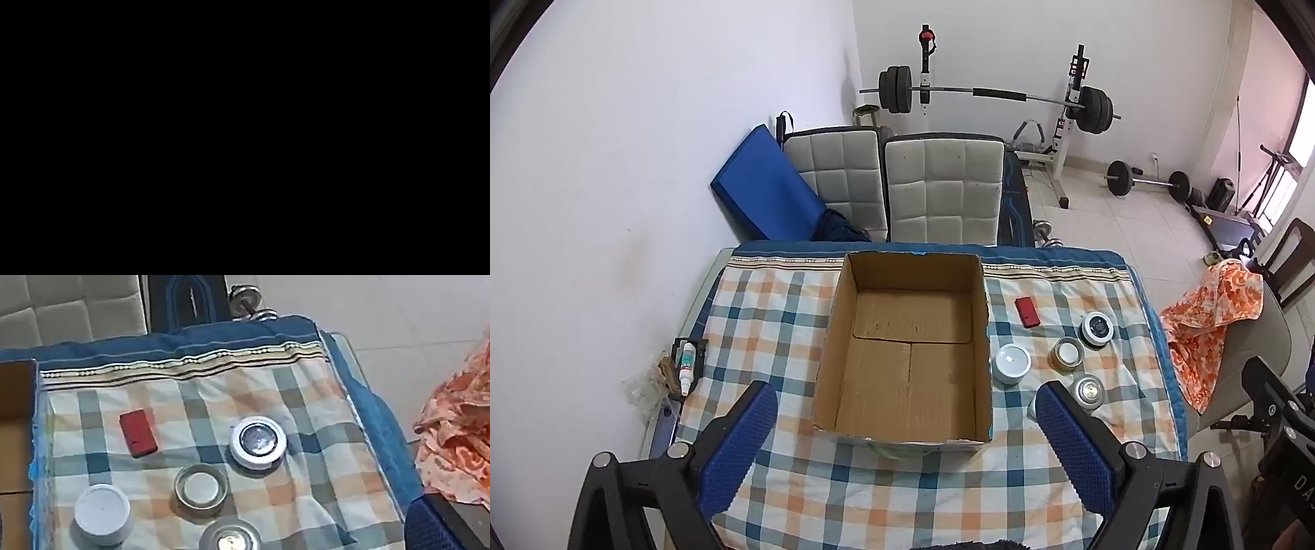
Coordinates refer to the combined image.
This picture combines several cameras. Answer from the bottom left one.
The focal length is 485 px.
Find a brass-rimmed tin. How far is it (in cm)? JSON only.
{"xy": [202, 490], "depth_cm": 59.2}
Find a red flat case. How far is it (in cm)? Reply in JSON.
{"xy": [139, 433], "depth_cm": 66.3}
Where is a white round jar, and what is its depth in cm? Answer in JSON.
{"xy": [101, 515], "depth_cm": 54.8}
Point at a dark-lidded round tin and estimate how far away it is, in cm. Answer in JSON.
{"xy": [259, 444], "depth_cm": 63.7}
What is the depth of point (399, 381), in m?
1.797
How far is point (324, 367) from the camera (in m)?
0.728
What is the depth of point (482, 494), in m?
0.922
